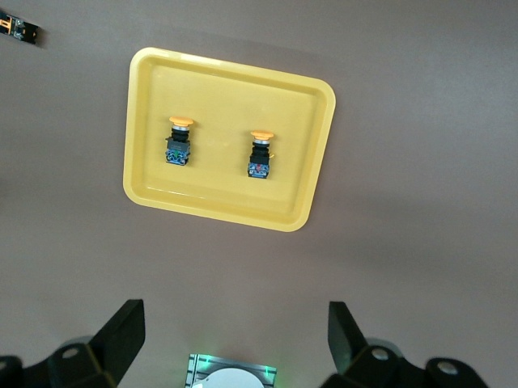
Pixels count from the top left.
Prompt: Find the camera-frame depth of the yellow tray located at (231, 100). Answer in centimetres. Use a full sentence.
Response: Seen from the camera, the yellow tray located at (231, 100) lies at a depth of 53.2cm.

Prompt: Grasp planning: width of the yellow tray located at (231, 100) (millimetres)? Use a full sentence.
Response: The yellow tray located at (231, 100) measures 332mm across.

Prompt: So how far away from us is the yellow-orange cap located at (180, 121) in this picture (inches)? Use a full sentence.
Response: The estimated depth of the yellow-orange cap located at (180, 121) from the camera is 20.5in.

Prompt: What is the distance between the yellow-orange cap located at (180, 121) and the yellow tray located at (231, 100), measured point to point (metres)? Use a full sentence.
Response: The estimated distance from the yellow tray located at (231, 100) to the yellow-orange cap located at (180, 121) is 0.092m.

